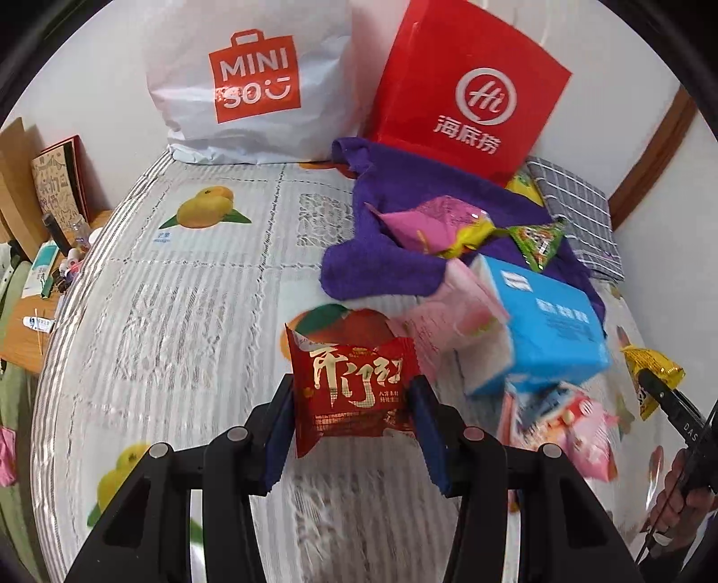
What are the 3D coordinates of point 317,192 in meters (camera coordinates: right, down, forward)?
(-0.037, -0.123, 0.267)

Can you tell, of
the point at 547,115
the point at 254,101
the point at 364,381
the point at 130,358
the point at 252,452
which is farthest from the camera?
the point at 547,115

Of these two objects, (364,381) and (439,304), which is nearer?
(364,381)

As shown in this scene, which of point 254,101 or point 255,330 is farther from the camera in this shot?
point 254,101

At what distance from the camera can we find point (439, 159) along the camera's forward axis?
326mm

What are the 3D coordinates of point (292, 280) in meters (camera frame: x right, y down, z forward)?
(-0.044, -0.023, 0.199)

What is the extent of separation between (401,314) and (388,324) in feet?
0.043

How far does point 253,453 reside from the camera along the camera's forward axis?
7.0 centimetres

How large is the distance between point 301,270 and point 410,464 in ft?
0.512

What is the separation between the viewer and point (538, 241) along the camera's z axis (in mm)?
295

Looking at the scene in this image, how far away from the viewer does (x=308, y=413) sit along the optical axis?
10.1 centimetres

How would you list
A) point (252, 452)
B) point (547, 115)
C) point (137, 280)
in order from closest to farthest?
point (252, 452) < point (137, 280) < point (547, 115)

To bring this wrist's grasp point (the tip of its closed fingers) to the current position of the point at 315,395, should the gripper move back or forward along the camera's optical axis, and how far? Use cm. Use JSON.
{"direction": "back", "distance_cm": 2.7}

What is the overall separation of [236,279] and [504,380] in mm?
200

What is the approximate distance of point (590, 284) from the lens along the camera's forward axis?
278mm

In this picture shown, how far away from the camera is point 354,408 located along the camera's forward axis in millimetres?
103

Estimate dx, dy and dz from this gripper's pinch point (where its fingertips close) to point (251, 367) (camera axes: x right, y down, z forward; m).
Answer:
(-0.061, 0.000, 0.027)

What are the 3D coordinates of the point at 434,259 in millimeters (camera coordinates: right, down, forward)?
(61, -38, 198)

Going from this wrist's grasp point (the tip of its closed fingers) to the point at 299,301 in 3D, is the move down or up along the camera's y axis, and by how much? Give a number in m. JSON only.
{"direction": "up", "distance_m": 0.042}

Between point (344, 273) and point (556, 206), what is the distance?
41.9cm

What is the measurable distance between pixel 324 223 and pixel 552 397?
24.1 centimetres

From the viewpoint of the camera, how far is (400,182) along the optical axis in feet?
1.047

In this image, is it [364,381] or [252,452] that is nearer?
[252,452]

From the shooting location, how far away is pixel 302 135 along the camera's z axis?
0.258m

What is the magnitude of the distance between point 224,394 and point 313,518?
0.087 metres

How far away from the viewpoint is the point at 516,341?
0.146 meters

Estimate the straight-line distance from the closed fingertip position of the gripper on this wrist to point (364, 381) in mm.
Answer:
23
